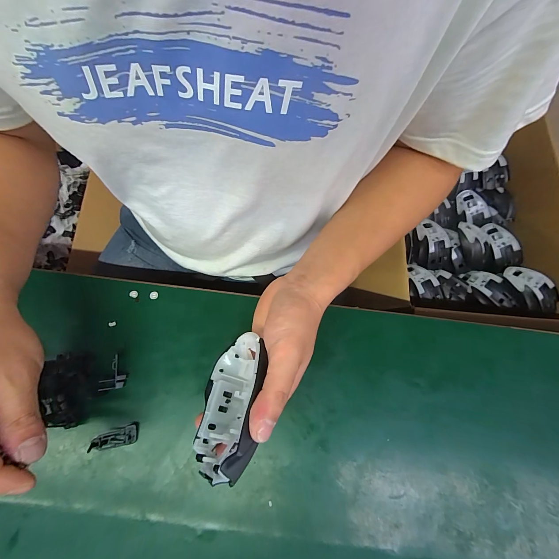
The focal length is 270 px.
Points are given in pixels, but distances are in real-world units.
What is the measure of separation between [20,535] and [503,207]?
3.241ft

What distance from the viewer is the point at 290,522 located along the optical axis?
279 millimetres

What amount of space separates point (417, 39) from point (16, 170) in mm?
400

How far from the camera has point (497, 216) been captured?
672 millimetres

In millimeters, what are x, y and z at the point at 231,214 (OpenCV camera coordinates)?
(-53, -71, 298)

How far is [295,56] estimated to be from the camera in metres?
0.159

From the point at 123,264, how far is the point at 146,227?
0.472ft

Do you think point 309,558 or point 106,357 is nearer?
point 309,558

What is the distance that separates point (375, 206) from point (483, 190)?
58.1 centimetres

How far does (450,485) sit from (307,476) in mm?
155

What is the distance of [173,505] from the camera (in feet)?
0.917

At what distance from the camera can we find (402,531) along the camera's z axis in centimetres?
27.8

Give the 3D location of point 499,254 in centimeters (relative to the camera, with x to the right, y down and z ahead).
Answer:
(50.0, -5.8, 61.5)

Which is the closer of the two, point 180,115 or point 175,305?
point 180,115

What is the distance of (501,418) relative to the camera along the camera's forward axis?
12.47 inches

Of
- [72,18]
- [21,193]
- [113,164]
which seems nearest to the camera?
[72,18]

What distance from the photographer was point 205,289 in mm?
365

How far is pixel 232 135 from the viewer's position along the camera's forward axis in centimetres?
20.9

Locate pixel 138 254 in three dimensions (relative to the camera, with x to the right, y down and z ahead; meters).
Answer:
(-0.258, -0.046, 0.496)

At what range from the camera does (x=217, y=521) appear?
275mm

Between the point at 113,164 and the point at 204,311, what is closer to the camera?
the point at 113,164

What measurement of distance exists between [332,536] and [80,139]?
1.434 ft

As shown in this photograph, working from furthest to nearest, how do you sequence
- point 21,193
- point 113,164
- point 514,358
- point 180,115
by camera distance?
1. point 514,358
2. point 21,193
3. point 113,164
4. point 180,115
